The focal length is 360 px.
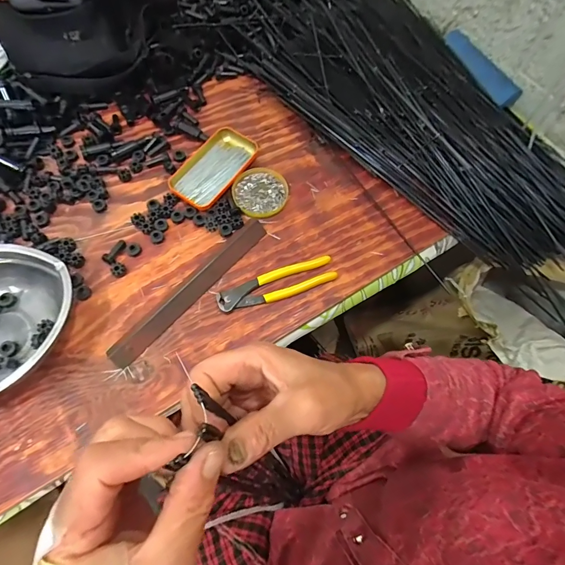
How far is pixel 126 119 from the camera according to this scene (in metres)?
0.60

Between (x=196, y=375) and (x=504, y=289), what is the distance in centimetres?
83.1

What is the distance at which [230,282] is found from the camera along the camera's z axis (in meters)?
0.50

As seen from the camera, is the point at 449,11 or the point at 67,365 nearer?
the point at 67,365

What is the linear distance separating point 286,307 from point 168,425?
0.958 feet

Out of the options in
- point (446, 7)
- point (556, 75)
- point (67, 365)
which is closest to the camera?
point (67, 365)

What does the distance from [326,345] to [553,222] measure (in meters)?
0.83

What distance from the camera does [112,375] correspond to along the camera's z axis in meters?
0.44

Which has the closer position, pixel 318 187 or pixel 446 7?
pixel 318 187

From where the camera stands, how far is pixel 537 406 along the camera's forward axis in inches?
11.94

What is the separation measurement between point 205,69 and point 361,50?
272 mm

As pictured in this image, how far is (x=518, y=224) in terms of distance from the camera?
53.9cm

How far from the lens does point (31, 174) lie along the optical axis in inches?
21.50

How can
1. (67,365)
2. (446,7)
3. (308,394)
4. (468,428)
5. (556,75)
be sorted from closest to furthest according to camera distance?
1. (308,394)
2. (468,428)
3. (67,365)
4. (556,75)
5. (446,7)

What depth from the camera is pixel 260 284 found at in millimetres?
491

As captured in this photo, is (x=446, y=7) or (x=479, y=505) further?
(x=446, y=7)

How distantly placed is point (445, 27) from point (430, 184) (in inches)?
13.88

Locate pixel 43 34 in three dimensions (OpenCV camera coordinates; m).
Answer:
(-0.364, -0.376, 0.543)

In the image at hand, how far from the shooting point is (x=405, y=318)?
109.0 centimetres

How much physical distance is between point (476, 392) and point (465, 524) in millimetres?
134

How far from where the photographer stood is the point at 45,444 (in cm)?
41.7

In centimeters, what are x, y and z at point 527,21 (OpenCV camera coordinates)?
(38.4, -40.8, 56.3)

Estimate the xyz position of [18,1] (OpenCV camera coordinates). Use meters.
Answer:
(-0.380, -0.404, 0.513)
